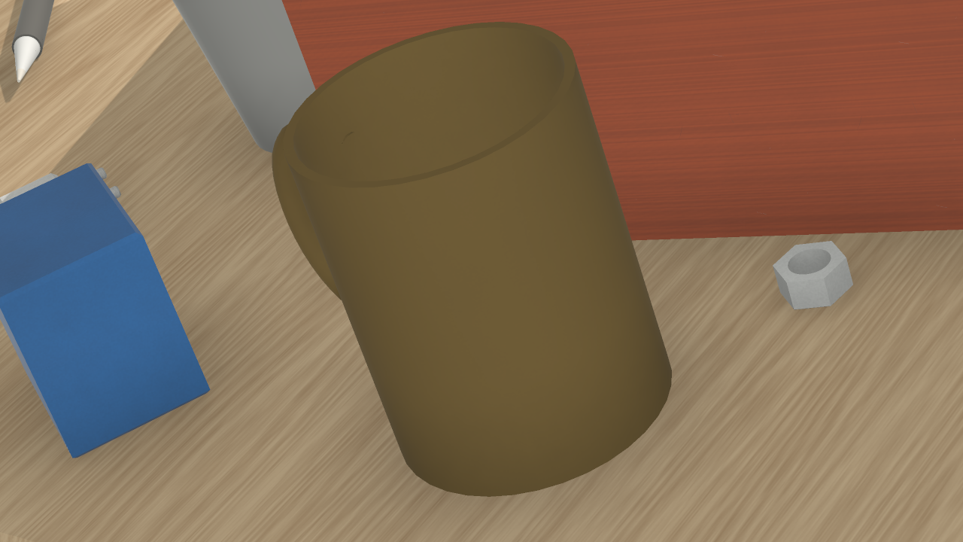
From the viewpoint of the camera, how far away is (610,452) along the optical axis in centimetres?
68.9

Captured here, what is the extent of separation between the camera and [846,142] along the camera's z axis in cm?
73.0

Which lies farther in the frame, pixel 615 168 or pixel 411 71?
pixel 615 168

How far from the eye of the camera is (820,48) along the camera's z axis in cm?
71.3

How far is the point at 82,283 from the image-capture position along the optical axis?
747mm

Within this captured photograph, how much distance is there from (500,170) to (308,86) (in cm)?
25.3

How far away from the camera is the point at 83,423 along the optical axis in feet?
2.52

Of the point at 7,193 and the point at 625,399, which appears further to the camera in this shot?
the point at 7,193

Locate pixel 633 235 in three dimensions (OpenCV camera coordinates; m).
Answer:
(0.048, -0.011, 0.781)

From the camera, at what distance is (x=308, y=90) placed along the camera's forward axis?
880mm

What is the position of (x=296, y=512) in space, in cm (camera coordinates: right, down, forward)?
(-5.4, 7.0, 71.4)

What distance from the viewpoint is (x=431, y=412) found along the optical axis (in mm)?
682

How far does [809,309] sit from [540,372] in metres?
0.10

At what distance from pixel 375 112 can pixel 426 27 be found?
63 millimetres

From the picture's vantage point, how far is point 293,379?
0.77m

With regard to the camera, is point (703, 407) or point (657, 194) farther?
point (657, 194)

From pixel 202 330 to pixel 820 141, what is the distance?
0.22 meters
